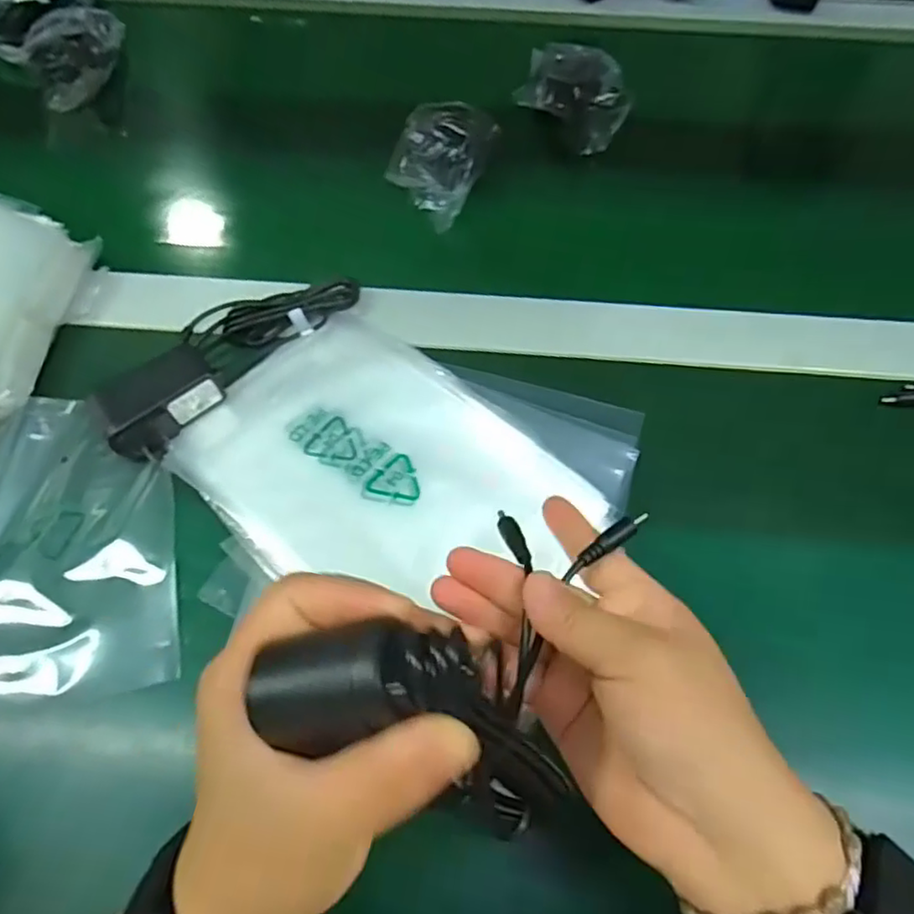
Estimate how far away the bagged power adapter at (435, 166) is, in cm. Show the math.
Endpoints: (488, 114), (433, 225)
True span ≈ 10.2 cm
Span in pixels = √((488 − 433)² + (225 − 114)²) = 124 px
Focal length ≈ 650 px
Distance from the camera = focal length × true span ÷ span in pixels = 650 × 10.2 ÷ 124 = 53.5 cm
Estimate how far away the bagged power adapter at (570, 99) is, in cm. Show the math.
Endpoints: (532, 51), (621, 127)
True span ≈ 10.5 cm
Span in pixels = √((621 − 532)² + (127 − 51)²) = 117 px
Distance from the camera = focal length × true span ÷ span in pixels = 650 × 10.5 ÷ 117 = 58.3 cm
